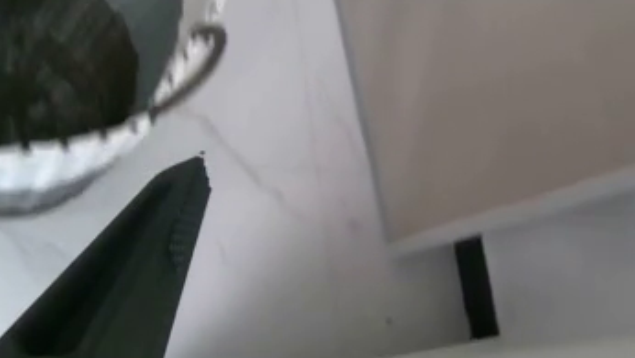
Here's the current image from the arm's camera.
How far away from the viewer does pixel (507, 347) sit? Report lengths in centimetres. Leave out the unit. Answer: 108.1
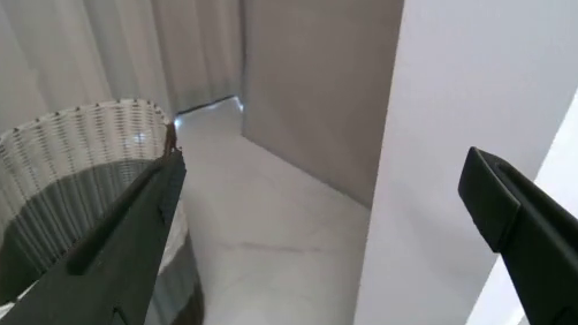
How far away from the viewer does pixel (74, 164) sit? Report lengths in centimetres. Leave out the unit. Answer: 80.2
